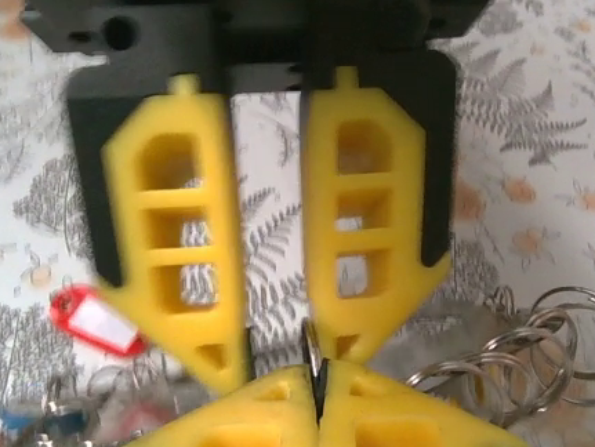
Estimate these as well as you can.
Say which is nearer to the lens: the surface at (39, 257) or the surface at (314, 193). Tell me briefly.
It looks like the surface at (314, 193) is nearer.
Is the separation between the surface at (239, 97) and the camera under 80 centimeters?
yep
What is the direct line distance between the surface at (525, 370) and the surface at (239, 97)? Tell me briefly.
Looks like 22.9 centimeters.
